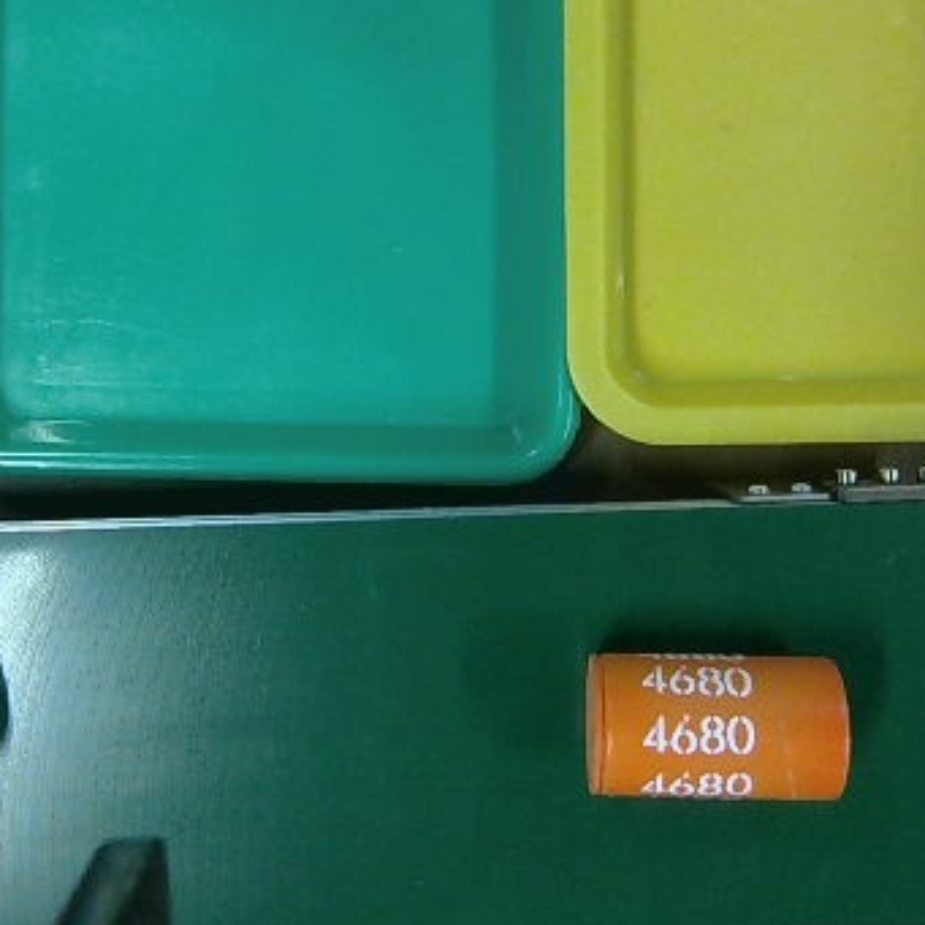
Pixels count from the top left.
I need to center on the green tray @ 332,703. Shift left or right? Left.
Please tell me how far I should go up or down in the gripper frame to center on the yellow tray @ 923,20. Use cm. 18.0 cm up.
Estimate the distance between the camera and the green tray @ 332,703. Use cm. Approximately 44.2 cm.
From the fingertips, how far forward (along the gripper axis) is the yellow tray @ 923,20, in cm? Approximately 35.4 cm.
